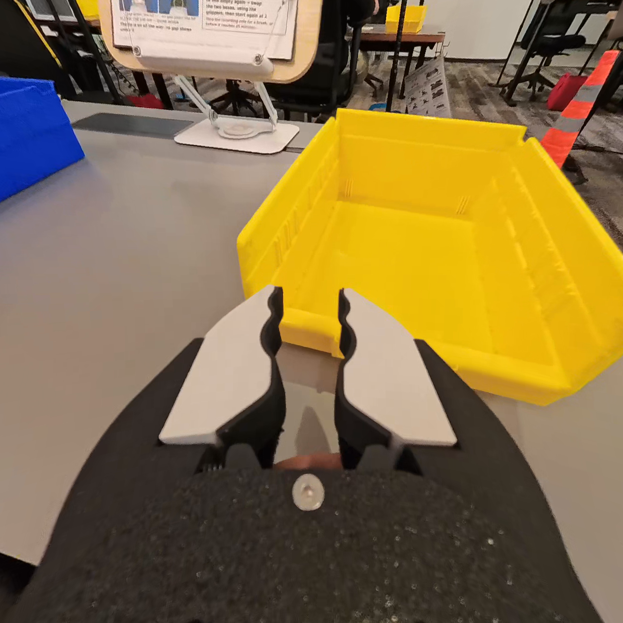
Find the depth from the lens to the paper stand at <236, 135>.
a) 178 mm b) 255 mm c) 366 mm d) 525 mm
d
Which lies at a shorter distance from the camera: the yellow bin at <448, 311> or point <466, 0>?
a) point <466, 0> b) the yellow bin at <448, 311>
b
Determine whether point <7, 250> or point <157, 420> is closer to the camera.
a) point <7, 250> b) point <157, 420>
b
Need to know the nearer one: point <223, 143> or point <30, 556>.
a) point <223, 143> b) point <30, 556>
b
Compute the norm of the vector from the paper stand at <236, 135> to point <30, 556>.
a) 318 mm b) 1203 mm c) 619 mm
c
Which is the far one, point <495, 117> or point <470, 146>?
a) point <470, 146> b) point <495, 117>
b
